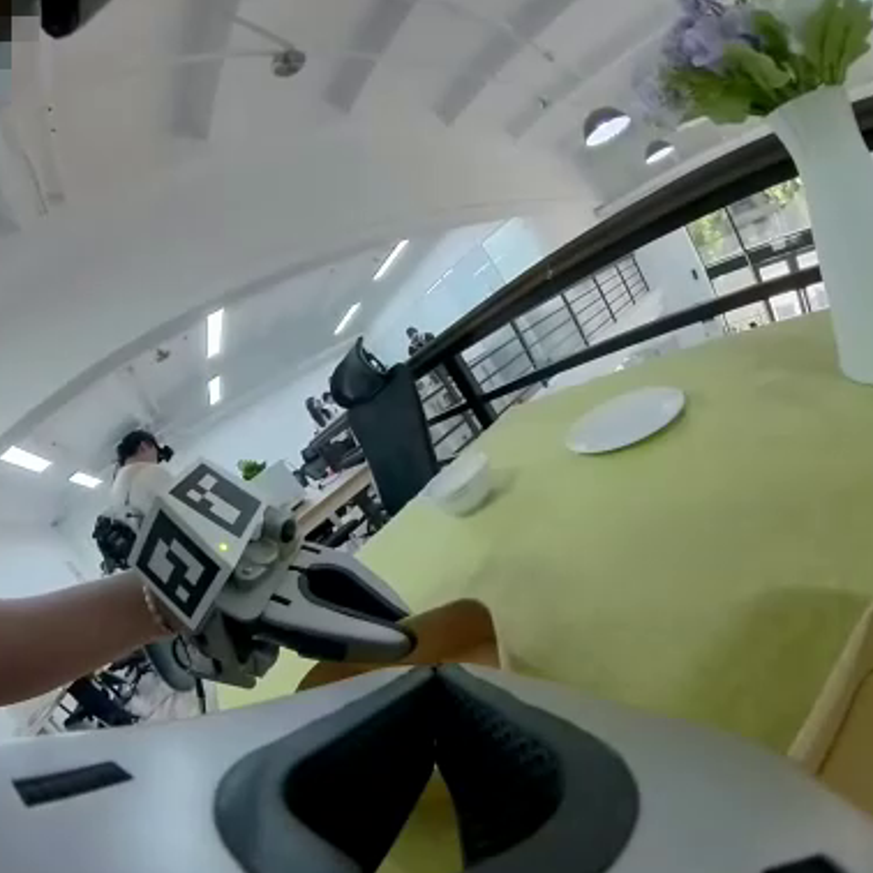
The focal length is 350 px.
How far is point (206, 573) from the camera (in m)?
0.175
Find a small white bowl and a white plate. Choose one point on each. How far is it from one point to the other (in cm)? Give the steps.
Small white bowl: at (458, 490), depth ≈ 41.7 cm
White plate: at (633, 416), depth ≈ 38.6 cm
Gap in the image plane ≈ 23.1 cm
Depth gap = 41.7 - 38.6 = 3.1 cm
Total distance = sqrt(gap in the image plane^2 + depth gap^2) = sqrt(23.1^2 + 3.1^2) = 23.3 cm
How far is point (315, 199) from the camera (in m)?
2.411
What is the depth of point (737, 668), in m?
0.124
